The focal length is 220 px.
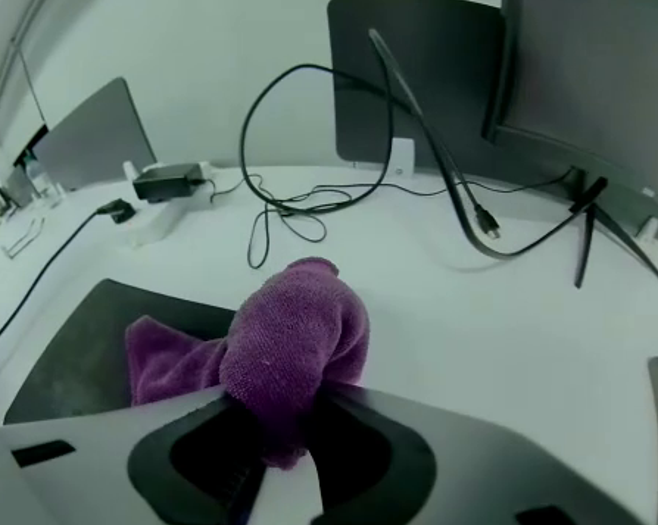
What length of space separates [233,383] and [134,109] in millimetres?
582

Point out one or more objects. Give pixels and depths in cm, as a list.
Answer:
- cloth (292, 341): 8.2 cm

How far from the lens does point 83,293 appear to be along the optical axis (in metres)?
0.17

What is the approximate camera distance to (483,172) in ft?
1.03

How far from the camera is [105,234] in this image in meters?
0.25

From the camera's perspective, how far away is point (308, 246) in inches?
8.80

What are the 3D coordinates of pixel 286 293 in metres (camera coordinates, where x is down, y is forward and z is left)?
(0.013, 0.092, 0.018)

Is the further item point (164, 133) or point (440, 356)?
point (164, 133)

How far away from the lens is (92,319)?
140 mm

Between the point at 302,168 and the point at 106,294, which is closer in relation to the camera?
the point at 106,294

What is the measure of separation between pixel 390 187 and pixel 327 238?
0.15m

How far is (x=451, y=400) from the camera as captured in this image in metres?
0.12

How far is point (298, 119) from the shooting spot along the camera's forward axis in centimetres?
32.8

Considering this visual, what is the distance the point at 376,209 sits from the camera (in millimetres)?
273

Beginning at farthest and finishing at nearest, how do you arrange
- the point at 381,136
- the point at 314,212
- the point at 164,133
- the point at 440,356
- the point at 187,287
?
the point at 164,133, the point at 381,136, the point at 314,212, the point at 187,287, the point at 440,356

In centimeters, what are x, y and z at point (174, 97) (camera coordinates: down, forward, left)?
(-32.6, 30.4, 28.2)

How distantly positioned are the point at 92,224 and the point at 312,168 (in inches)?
17.77

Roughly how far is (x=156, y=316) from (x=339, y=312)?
161 mm
